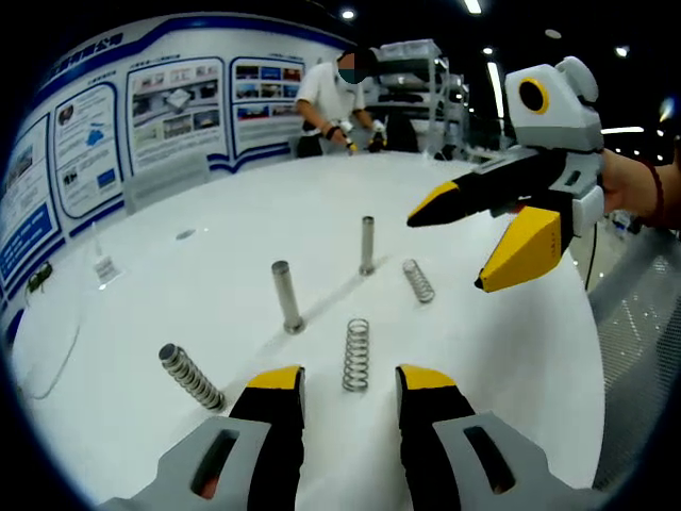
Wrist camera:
1. Nearer to camera: the spot at (276, 241), or the spot at (500, 261)?
the spot at (500, 261)
2. Please determine how far apart the spot at (410, 197) and the spot at (271, 198) are.
30.8cm
3. What's the distance to the spot at (410, 197) from the camera position?
46.4cm
4. Depth to the spot at (343, 139), please.
112.1cm
5. the depth at the spot at (277, 85)?
181.3cm
6. Which lies at the greater depth: the spot at (320, 109) or the spot at (271, 198)?
the spot at (320, 109)
7. Estimate the true distance between the spot at (500, 261) and the spot at (277, 85).
269.4cm
